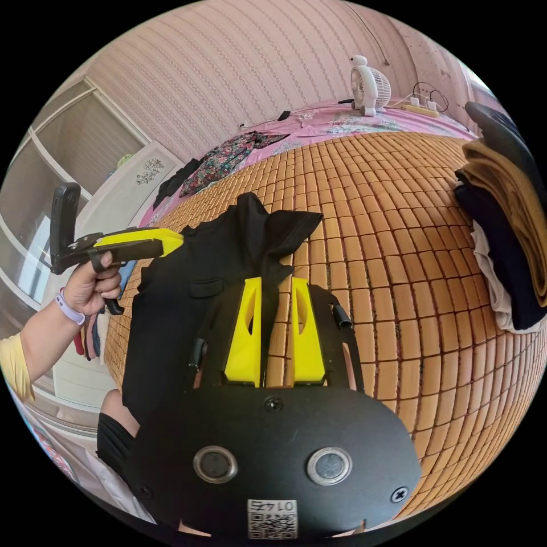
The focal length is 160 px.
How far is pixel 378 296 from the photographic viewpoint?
5.71 inches

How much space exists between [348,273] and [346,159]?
11.10 inches

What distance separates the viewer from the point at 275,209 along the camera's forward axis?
0.917ft

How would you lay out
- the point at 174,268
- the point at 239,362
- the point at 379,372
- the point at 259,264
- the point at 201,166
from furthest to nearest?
the point at 201,166
the point at 174,268
the point at 259,264
the point at 379,372
the point at 239,362

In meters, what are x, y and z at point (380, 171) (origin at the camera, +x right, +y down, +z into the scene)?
(0.198, -0.199, 0.217)

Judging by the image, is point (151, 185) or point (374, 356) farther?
point (151, 185)

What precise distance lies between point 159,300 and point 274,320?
0.307 meters

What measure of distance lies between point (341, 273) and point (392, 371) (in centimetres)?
11.8

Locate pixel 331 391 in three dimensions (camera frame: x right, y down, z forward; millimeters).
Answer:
(20, 40, 46)

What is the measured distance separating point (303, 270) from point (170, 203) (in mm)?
999

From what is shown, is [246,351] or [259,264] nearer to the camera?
[246,351]

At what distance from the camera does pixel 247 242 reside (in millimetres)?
242

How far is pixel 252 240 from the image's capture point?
0.793 feet

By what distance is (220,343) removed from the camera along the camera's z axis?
0.069m

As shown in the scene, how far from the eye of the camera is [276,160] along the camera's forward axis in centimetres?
38.9

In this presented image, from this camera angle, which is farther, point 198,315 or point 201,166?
point 201,166

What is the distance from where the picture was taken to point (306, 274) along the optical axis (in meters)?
0.195

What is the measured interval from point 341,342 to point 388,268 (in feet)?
0.438

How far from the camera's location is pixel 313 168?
296 millimetres

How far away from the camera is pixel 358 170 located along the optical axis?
0.788 ft

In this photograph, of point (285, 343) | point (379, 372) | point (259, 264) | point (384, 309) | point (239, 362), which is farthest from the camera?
point (259, 264)

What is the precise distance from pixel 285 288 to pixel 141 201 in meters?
1.494

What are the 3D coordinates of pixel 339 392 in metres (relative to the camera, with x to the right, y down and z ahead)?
(0.023, 0.041, 0.045)
